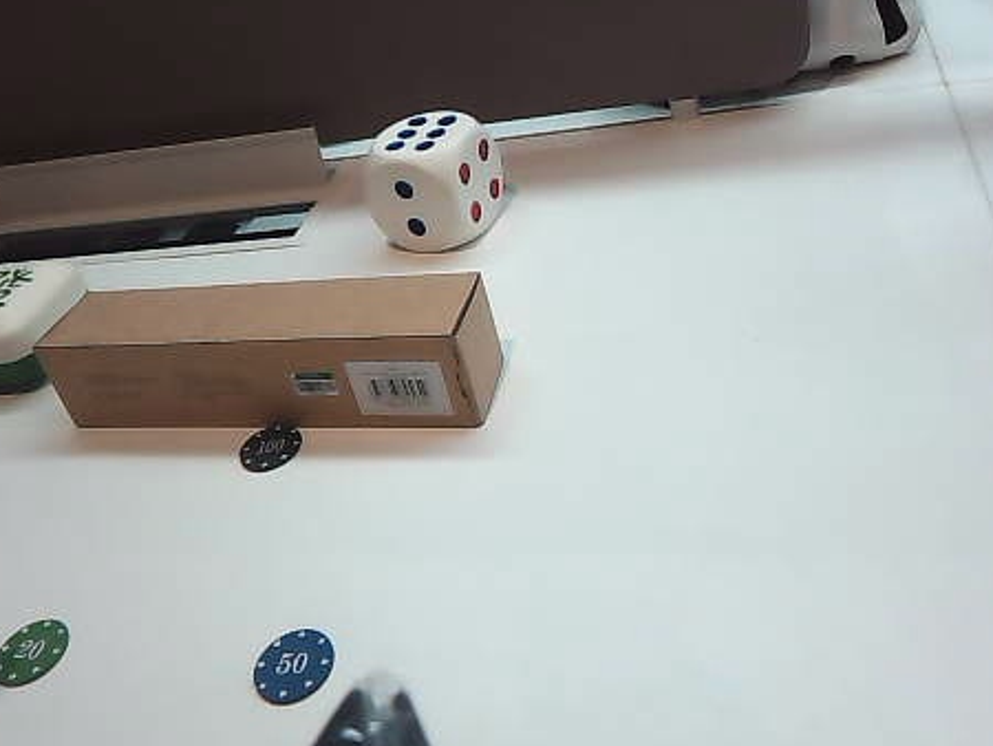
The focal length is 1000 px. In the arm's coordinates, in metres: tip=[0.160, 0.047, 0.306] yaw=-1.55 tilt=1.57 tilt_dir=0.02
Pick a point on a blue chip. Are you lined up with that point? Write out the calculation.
Blue chip: at (294, 667)
Where the gripper would land if it went straight down: below the picture
Error right in the picture ≈ -0.151 m
Error up in the picture ≈ 0.249 m
Picture right, in the arm's axes = (cos(yaw), sin(yaw)) = (cos(-1.55), sin(-1.55)) = (0.021, -1.000)
Picture up, in the arm's axes = (-sin(yaw), cos(yaw)) = (1.000, 0.021)
Move = error right × picture right + error up × picture up = -0.151 × (0.021, -1.000) + 0.249 × (1.000, 0.021) = (0.246, 0.156) m
Target = tip + move = (0.160, 0.047) + (0.246, 0.156) = (0.406, 0.203) m
Distance to move = √(0.246² + 0.156²) = 0.291 m
Lined up (within 0.02 m)? 0.291 ≥ 0.02, so no
